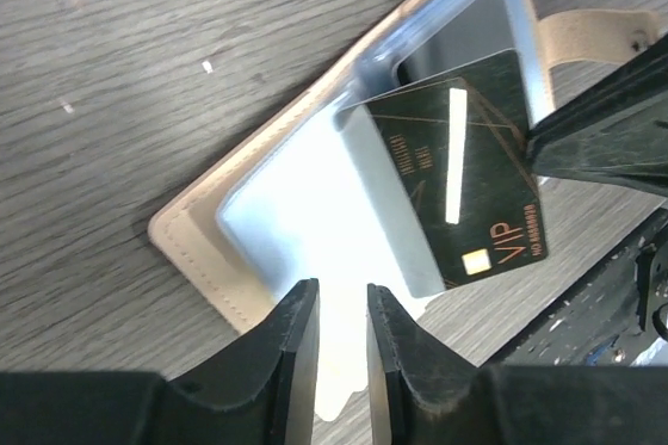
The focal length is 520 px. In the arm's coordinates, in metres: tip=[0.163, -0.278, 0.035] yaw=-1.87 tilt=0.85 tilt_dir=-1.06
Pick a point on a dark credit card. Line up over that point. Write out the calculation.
Dark credit card: at (452, 119)
Spot straight below the gripper: (305, 275)
Offset right in the picture: about 0.034 m
Offset up in the picture: about 0.048 m
Picture right, in the arm's axes = (cos(yaw), sin(yaw)) = (cos(-1.87), sin(-1.87)) = (-0.295, -0.956)
Picture up, in the arm's axes = (-sin(yaw), cos(yaw)) = (0.956, -0.295)
Move = offset right * picture right + offset up * picture up = 0.034 * (-0.295, -0.956) + 0.048 * (0.956, -0.295) = (0.036, -0.047) m
New position = tip + move = (0.163, -0.278) + (0.036, -0.047) = (0.199, -0.325) m
Distance to move = sqrt(0.036^2 + (-0.047)^2) = 0.059 m
Lined up before the move (within 0.02 m)? 0.059 >= 0.02, so no
